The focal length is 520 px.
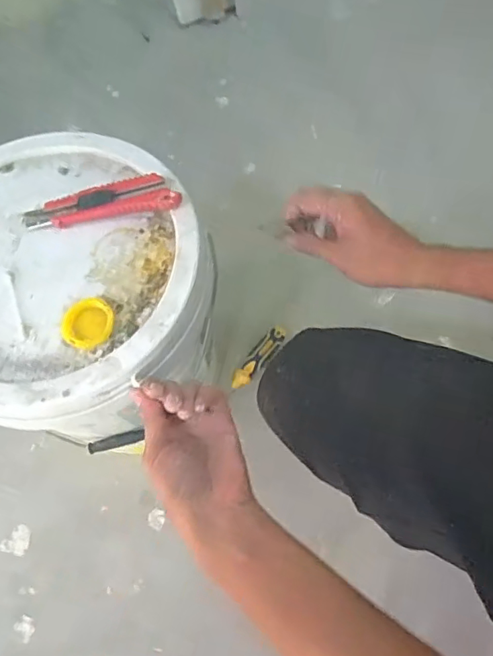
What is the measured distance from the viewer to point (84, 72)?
3.380 feet

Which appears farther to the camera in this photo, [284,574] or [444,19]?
[444,19]

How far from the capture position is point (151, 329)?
1.459ft

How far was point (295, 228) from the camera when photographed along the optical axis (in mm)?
518

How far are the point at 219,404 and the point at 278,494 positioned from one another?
0.305 meters

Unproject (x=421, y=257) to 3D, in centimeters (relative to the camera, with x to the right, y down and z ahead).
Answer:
(15.9, -6.5, 47.0)

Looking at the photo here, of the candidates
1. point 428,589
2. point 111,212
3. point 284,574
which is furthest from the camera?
point 428,589

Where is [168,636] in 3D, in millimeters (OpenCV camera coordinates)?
(-102, 401, 670)

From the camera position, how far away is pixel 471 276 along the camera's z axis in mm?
468

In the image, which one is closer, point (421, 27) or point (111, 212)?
point (111, 212)

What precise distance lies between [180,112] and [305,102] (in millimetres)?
331

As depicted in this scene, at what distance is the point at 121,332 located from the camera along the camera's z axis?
1.486 ft

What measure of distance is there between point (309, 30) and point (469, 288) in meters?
0.885

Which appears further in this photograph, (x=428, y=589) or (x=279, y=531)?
(x=428, y=589)

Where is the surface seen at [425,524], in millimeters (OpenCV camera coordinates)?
(154, 169, 444)

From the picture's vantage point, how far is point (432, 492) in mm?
441

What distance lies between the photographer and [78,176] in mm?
516

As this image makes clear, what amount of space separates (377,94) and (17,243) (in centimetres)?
101.4

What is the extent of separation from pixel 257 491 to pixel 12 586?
35.9 cm

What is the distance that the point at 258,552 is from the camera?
1.259ft

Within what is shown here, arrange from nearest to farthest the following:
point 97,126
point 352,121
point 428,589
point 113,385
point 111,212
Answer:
point 113,385, point 111,212, point 428,589, point 97,126, point 352,121

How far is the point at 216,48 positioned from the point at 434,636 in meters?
1.124

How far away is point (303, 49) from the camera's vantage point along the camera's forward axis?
113.6cm
